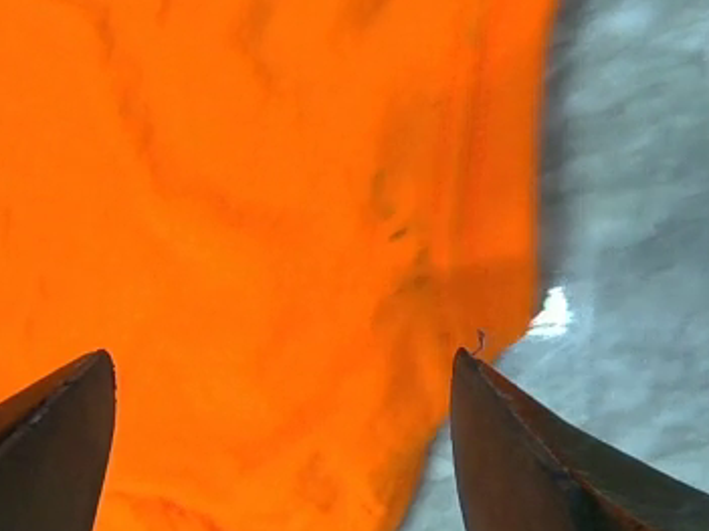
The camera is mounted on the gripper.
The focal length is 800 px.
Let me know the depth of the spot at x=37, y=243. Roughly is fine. 25 centimeters
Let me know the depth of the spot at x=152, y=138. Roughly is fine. 22 centimeters
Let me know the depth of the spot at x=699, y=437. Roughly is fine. 18 centimeters
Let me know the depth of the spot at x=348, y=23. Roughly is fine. 19 centimeters
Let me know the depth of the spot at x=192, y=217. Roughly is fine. 22 centimeters
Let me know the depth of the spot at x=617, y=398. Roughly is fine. 19 centimeters
